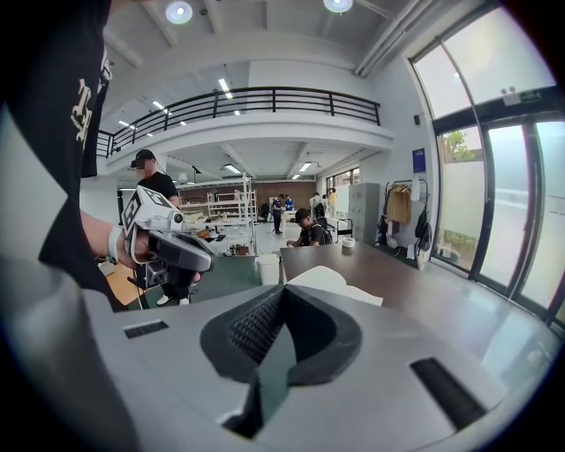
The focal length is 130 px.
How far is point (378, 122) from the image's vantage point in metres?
2.512

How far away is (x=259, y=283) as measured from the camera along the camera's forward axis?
5.994 feet

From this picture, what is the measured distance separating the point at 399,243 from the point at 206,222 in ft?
14.015

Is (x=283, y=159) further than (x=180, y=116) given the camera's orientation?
Yes

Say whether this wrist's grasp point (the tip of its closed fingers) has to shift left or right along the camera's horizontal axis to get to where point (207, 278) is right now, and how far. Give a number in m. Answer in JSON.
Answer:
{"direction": "left", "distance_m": 1.252}

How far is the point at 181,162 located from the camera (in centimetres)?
354.7

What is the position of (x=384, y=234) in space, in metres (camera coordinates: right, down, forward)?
(2.284, 0.299, 2.639)

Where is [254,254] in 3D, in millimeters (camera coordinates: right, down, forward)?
(-660, 739, 2875)

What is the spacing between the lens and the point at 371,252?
0.949m

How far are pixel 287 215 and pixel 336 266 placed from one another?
4.166 metres

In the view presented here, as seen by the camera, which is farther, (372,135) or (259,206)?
(259,206)

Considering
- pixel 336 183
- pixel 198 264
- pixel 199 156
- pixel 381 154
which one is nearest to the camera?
pixel 198 264

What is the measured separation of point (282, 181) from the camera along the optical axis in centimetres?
538.2

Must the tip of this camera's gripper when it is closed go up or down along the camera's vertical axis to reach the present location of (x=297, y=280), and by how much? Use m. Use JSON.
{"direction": "down", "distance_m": 0.186}

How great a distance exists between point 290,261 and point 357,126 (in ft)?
9.996

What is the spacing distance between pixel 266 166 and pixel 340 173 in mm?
3019

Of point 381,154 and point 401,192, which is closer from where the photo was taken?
point 401,192

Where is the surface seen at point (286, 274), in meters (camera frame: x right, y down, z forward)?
(0.011, 0.301, 0.732)

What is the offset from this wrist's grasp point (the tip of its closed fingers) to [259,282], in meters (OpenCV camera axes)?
(-0.368, 0.857, 1.747)

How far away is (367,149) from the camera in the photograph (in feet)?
10.588

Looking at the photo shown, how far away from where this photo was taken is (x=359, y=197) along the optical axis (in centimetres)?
338.0

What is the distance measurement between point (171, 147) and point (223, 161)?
230.8cm

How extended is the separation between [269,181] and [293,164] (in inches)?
46.02

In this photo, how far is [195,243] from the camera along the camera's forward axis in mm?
193

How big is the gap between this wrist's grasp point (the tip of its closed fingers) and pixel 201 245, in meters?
0.146

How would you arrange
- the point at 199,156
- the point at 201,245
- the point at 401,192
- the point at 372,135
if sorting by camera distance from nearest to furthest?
the point at 201,245
the point at 401,192
the point at 372,135
the point at 199,156

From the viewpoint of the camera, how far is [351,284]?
594 mm
